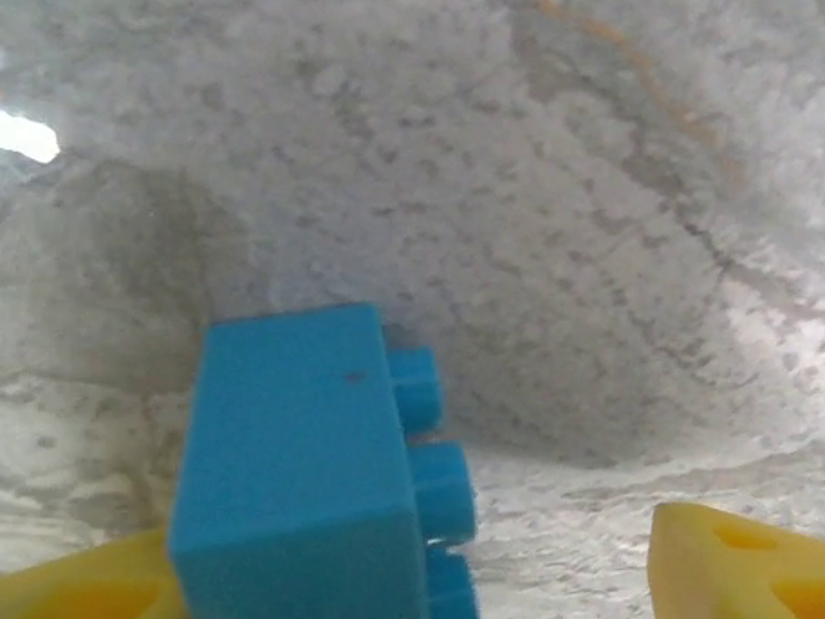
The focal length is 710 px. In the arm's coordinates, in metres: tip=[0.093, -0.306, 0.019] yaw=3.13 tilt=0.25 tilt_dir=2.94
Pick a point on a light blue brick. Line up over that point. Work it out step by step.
Light blue brick: at (296, 509)
Where the gripper would land: (454, 498)
Offset right in the image ~ -0.019 m
Offset up in the image ~ 0.034 m
Image right, in the arm's axes = (cos(yaw), sin(yaw)) = (cos(3.13), sin(3.13)) = (-1.000, 0.012)
Image up, in the arm's axes = (-sin(yaw), cos(yaw)) = (-0.012, -1.000)
Move = offset right * image right + offset up * image up = -0.019 * (-1.000, 0.012) + 0.034 * (-0.012, -1.000) = (0.019, -0.034) m
Goal = tip + move = (0.093, -0.306) + (0.019, -0.034) = (0.112, -0.340) m
Length of the move = sqrt(0.019**2 + (-0.034)**2) = 0.039 m
Lined up before the move (within 0.02 m)? 0.039 >= 0.02, so no
